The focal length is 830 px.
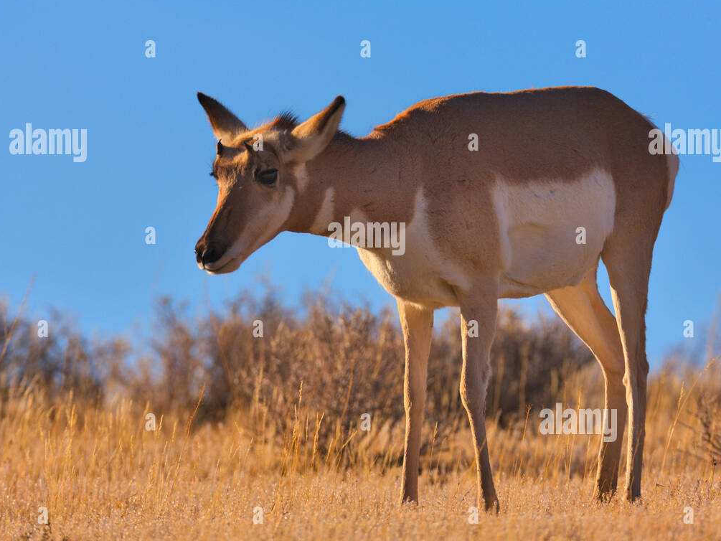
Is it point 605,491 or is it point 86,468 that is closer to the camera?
point 605,491

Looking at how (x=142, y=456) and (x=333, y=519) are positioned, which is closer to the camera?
(x=333, y=519)

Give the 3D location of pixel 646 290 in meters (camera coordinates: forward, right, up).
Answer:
(7.65, 2.64, -0.18)

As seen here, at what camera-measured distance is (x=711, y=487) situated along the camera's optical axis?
8.07 metres

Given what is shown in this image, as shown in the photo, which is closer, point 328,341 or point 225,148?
point 225,148

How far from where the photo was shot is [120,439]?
9.69m

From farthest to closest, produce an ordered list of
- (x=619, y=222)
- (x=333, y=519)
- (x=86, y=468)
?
1. (x=86, y=468)
2. (x=619, y=222)
3. (x=333, y=519)

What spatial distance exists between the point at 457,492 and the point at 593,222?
2993 mm

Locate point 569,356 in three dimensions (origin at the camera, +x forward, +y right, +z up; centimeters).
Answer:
(1582, 401, -164)

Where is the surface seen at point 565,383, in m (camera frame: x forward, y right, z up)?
(12.97, 3.22, -1.77)

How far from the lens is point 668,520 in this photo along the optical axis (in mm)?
5923

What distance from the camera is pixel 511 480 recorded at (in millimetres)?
9560

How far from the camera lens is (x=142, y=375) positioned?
15.9m

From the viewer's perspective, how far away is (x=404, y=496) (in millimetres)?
7155

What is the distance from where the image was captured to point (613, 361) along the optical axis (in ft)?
26.7

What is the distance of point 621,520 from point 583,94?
12.9ft

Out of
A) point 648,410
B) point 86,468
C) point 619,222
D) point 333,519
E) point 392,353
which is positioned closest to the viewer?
point 333,519

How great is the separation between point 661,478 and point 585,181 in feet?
13.5

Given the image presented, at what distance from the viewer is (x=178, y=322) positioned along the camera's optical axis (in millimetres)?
15918

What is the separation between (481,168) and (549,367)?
9418mm

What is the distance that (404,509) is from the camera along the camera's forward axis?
6745 mm

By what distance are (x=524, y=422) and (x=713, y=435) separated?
11.9ft

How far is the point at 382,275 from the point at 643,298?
2.59 metres
